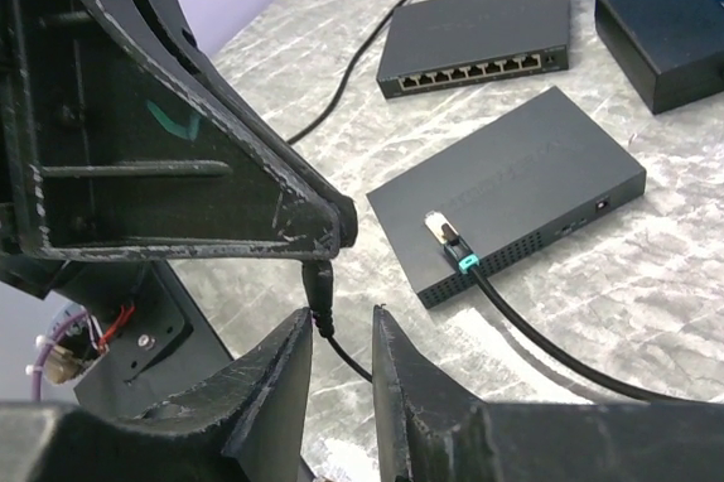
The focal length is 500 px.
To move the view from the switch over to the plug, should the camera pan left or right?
left

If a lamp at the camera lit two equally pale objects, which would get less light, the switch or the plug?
the switch

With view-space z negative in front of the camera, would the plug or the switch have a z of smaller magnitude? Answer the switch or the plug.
the plug

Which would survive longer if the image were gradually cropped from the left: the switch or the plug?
the switch

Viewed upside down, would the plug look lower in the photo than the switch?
no

